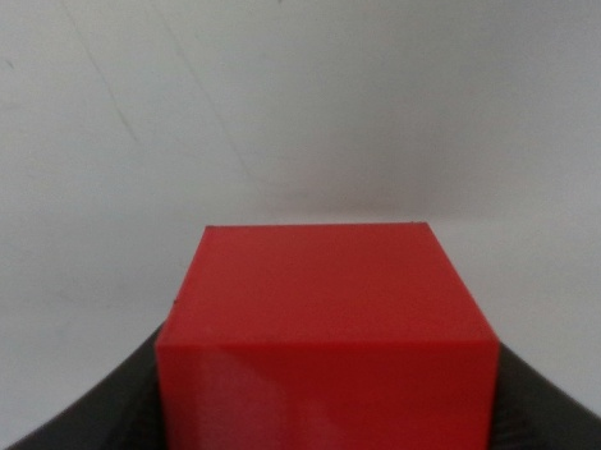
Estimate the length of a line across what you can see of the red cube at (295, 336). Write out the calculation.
Physical size ≈ 5.4 cm
Endpoints: (160, 336), (494, 336)
Size in the image = 494 - 160 = 334 px
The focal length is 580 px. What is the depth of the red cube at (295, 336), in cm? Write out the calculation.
Distance from the camera = focal length × physical size / size in the image = 580 × 5.4 / 334 = 9.4 cm
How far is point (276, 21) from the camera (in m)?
0.160
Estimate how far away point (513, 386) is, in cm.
9.1
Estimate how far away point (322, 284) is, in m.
0.105
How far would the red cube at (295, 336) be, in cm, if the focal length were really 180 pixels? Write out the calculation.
Distance from the camera = focal length × physical size / size in the image = 180 × 5.4 / 334 = 2.9 cm
